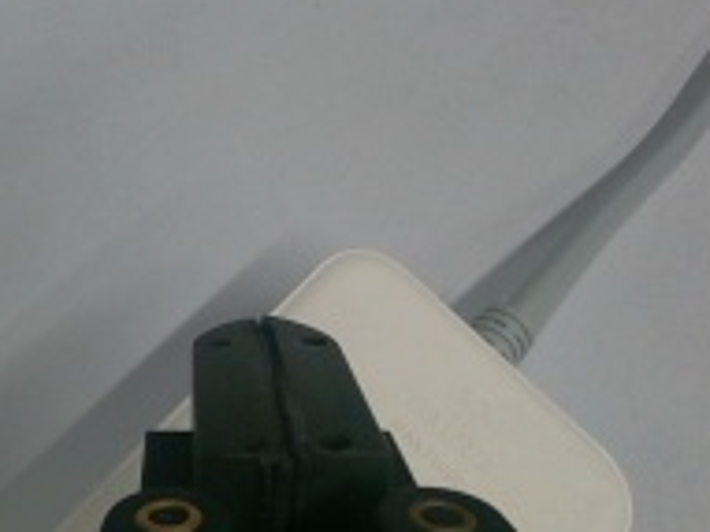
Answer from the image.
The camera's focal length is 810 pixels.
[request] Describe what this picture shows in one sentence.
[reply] A black gripper is held over a white, rounded-corner object with a grey cable coming out of its side, on a plain pale surface.
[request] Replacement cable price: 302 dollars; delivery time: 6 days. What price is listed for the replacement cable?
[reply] 302 dollars
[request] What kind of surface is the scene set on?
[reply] It is a plain, light grey or whitish surface.
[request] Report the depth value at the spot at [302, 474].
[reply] I'd estimate 7.7 centimetres.
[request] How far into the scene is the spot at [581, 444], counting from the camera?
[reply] Its depth is about 15.1 centimetres.
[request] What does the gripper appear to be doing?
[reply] Reaching for or handling the white corded object
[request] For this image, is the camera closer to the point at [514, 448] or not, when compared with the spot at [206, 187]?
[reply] Yes.
